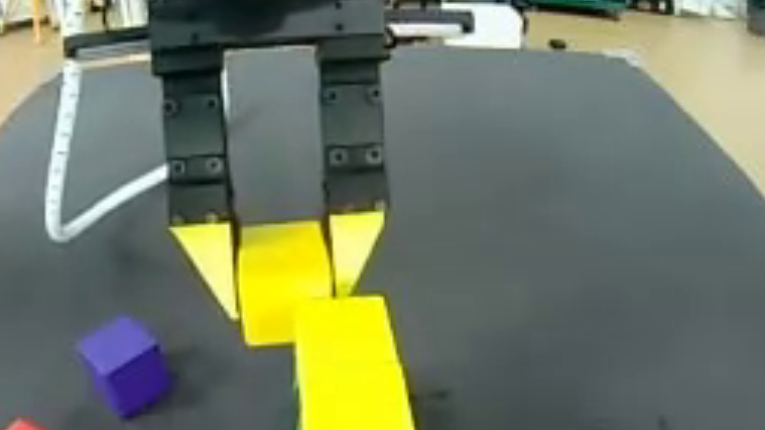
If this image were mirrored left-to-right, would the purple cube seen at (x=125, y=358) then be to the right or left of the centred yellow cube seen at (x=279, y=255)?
right
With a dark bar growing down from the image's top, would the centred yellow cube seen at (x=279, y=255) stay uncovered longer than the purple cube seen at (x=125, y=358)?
no
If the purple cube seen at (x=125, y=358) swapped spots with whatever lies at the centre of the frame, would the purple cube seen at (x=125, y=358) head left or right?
right
